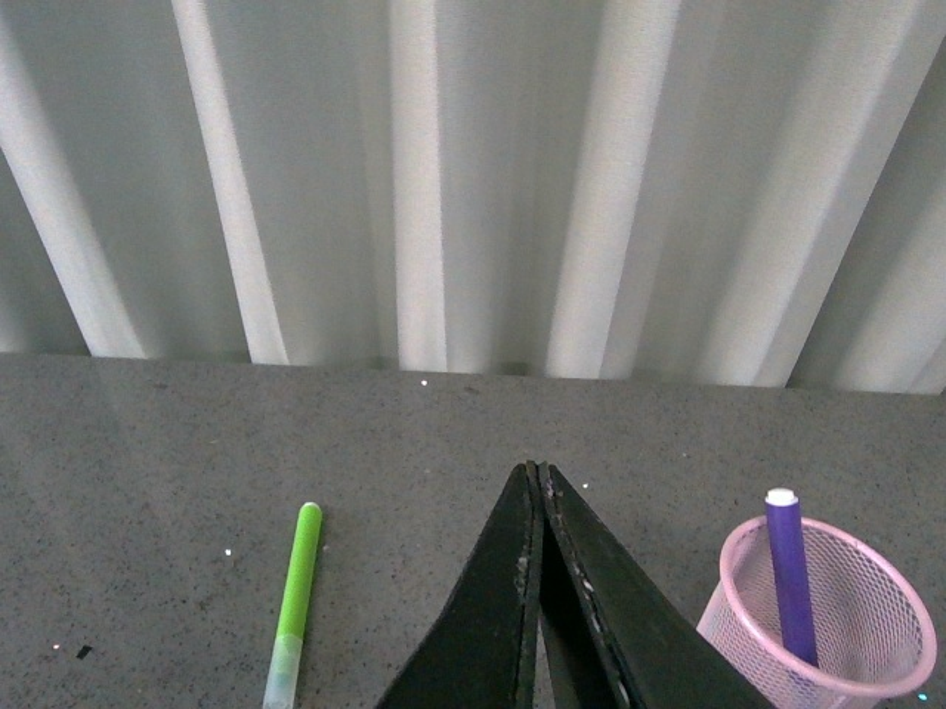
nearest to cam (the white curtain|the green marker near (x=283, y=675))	the green marker
